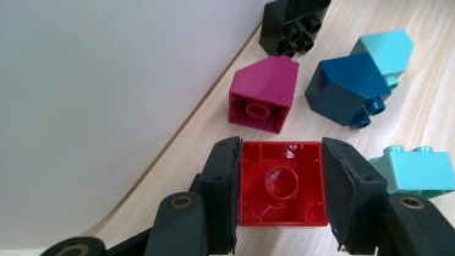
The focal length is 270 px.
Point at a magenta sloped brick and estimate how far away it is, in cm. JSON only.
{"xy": [266, 92], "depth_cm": 13.2}
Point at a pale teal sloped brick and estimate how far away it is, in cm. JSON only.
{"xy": [387, 50], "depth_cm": 15.4}
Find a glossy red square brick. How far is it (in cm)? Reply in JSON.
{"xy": [281, 184], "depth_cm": 9.5}
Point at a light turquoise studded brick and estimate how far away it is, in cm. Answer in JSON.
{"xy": [420, 172], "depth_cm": 12.4}
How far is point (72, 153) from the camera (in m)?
0.080
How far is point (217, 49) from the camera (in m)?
0.134
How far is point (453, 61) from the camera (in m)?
0.201
